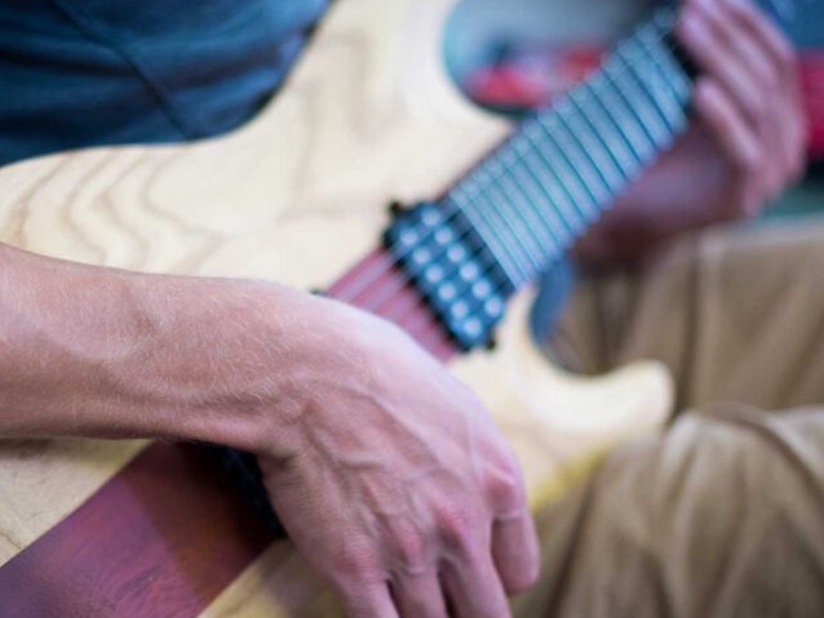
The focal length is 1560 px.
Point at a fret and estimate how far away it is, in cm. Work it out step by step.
Pixel: (505, 209)
Edge pixels: (495, 152), (534, 271)
Size in the image = √((534 - 495)² + (271 - 152)²) = 125 px
Actual size ≈ 5.8 cm
Distance = focal length × actual size / size in the image = 1560 × 5.8 / 125 = 72.4 cm
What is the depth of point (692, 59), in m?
0.85
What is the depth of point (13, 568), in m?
0.57
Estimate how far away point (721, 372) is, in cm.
88.4
